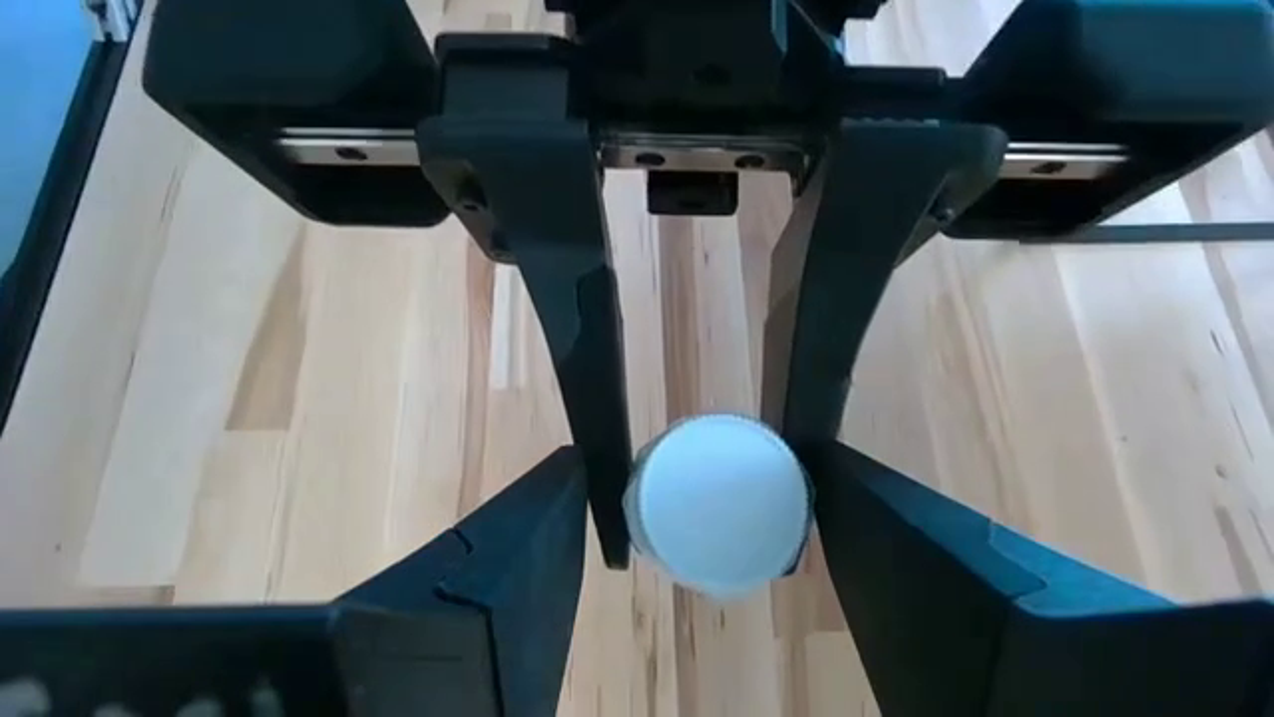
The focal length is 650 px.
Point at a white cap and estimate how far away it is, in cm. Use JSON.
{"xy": [719, 488], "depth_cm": 9.0}
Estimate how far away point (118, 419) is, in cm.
30.2
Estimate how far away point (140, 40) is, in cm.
37.7
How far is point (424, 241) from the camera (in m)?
0.341
